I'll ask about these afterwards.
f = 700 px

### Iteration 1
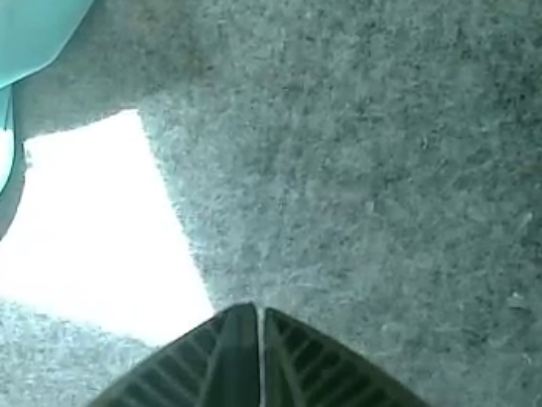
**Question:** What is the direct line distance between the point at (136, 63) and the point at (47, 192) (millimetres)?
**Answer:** 56


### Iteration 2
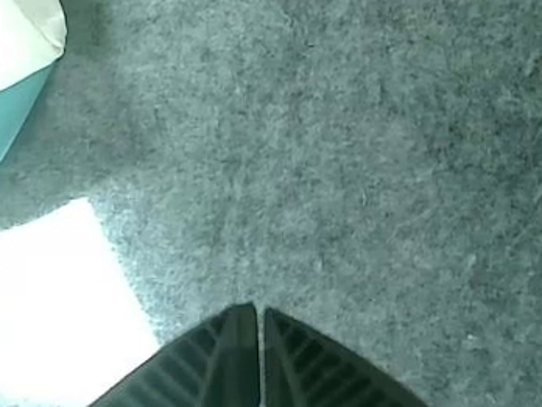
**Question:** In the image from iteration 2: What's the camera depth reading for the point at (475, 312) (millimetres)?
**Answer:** 249


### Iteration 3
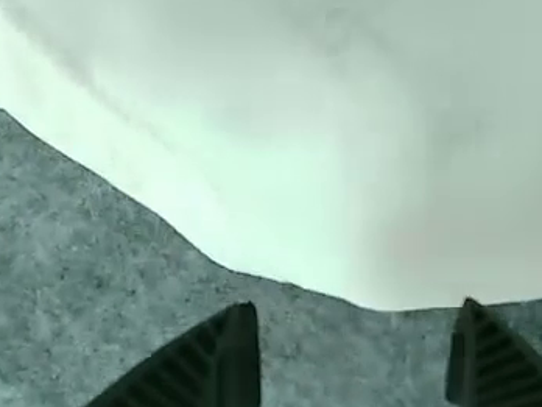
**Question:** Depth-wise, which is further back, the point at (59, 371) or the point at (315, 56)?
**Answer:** point at (59, 371)

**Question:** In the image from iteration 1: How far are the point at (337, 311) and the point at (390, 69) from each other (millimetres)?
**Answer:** 87

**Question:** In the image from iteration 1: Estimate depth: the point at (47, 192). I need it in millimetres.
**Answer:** 256

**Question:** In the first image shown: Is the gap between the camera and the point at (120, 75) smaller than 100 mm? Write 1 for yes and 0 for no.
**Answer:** 0

